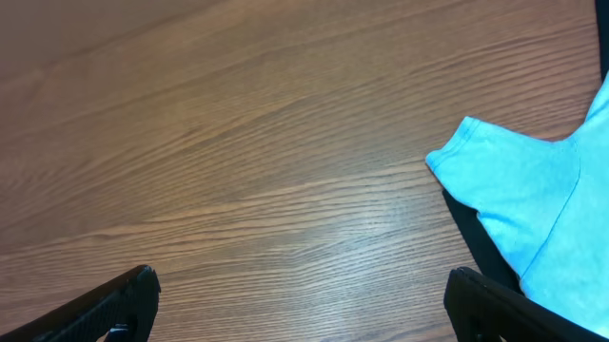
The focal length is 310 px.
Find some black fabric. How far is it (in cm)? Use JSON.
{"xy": [493, 266], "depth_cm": 28.2}
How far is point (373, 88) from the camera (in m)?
0.391
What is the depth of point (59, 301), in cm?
39.0
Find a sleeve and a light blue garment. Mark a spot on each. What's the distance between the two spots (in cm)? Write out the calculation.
Sleeve: pixel (508, 172), depth ≈ 30.2 cm
Light blue garment: pixel (531, 180), depth ≈ 29.2 cm
Offset in the image plane ≈ 1.8 cm
Depth offset = 30.2 - 29.2 = 1.0 cm
Total distance = √(offset in the image plane² + depth offset²) = √(1.8² + 1.0²) = 2.1 cm
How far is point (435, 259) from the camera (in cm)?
29.9
